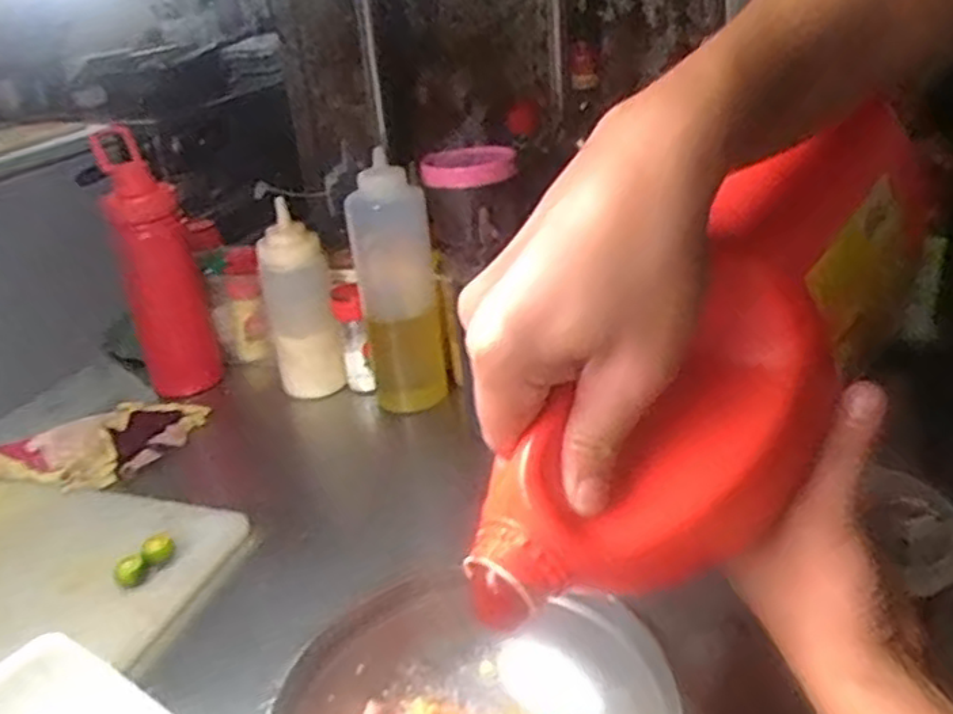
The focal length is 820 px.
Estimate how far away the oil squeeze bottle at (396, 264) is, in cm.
77.2
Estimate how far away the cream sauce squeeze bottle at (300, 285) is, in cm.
81.6
